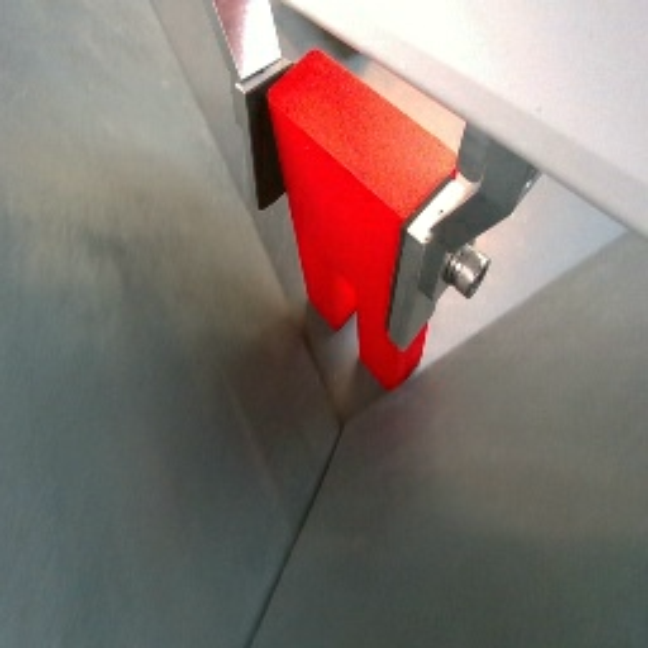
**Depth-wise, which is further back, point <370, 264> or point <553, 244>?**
point <553, 244>

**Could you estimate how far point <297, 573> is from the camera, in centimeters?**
11.3 cm

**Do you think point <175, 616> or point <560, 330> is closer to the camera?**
point <175, 616>

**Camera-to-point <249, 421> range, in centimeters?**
14.4 cm

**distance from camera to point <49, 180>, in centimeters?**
14.8 cm

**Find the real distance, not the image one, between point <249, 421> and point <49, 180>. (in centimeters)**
10.2 cm

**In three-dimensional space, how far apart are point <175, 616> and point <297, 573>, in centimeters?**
3.4 cm

